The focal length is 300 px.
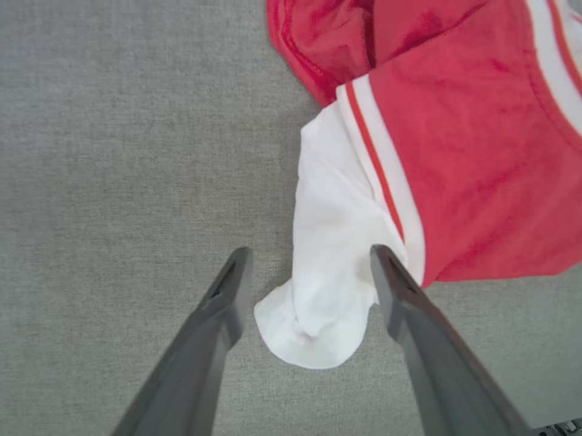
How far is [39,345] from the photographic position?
0.511ft

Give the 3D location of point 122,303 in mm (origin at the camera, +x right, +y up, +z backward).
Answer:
(-85, -43, -156)

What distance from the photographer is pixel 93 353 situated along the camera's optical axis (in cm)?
16.0

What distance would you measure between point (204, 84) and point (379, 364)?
183 mm

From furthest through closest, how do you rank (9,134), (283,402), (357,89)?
(283,402)
(9,134)
(357,89)

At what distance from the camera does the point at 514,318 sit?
0.611 ft

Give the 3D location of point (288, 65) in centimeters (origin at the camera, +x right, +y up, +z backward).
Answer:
(-0.1, 7.7, -14.7)

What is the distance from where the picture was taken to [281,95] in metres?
0.148

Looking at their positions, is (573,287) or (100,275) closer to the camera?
(100,275)

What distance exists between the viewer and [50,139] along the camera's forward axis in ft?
0.470

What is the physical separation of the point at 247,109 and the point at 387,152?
0.074 m

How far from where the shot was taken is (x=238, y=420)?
180 mm

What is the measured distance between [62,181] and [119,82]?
0.054m

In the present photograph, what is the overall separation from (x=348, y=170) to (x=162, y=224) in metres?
0.096

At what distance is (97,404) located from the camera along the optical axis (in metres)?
0.166

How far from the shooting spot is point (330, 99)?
0.476 feet

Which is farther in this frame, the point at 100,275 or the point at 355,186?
the point at 100,275

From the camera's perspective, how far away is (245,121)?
0.486 ft

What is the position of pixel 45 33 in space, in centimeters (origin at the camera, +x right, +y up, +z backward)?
(-11.8, 8.9, -14.2)

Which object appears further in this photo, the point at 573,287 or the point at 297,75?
the point at 573,287

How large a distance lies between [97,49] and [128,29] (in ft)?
0.058

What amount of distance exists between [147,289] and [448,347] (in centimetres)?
14.3

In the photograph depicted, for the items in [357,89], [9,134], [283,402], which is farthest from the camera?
[283,402]
